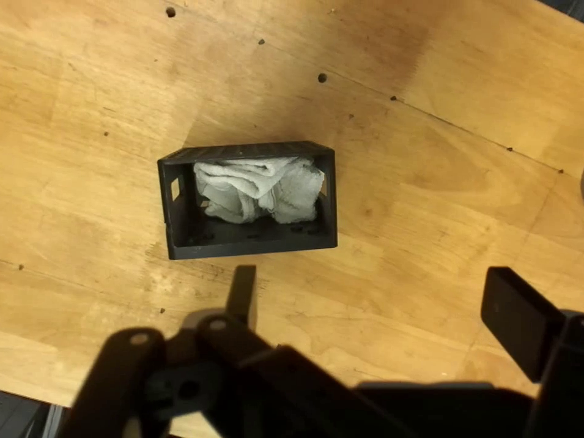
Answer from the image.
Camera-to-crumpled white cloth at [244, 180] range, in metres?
Looks like 0.352 meters.
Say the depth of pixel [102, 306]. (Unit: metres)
It's roughly 0.488 meters from the lens.
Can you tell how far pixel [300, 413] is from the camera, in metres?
Maybe 0.080 meters.
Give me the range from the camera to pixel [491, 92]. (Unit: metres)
It's 0.479 meters away.
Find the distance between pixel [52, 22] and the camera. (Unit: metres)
Roughly 0.422 meters from the viewpoint.
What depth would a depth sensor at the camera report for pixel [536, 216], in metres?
Roughly 0.519 meters.
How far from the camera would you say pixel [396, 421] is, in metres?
0.075 meters, roughly.
